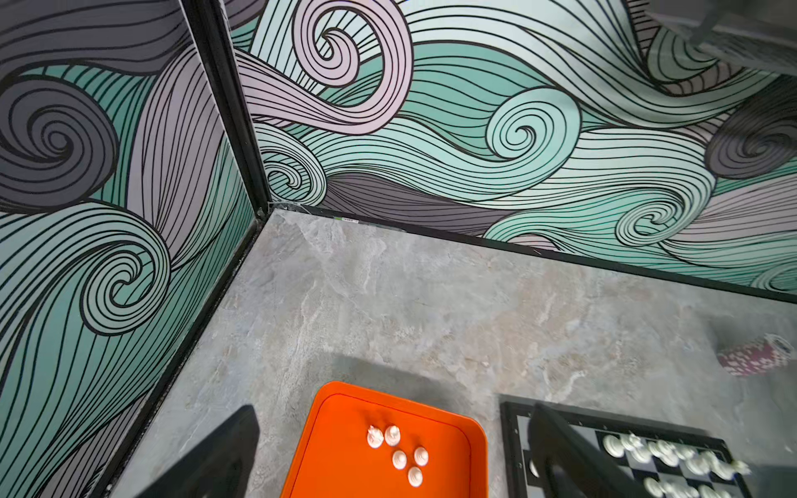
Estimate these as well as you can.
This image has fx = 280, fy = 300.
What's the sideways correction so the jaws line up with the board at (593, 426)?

Right 252 mm.

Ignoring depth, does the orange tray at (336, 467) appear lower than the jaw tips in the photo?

Yes.

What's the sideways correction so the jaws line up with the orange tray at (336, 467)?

Left 59 mm.

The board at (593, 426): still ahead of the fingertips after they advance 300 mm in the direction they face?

No.

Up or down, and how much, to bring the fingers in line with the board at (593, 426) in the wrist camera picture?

Down 244 mm.

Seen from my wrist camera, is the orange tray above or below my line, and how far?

Down 241 mm.

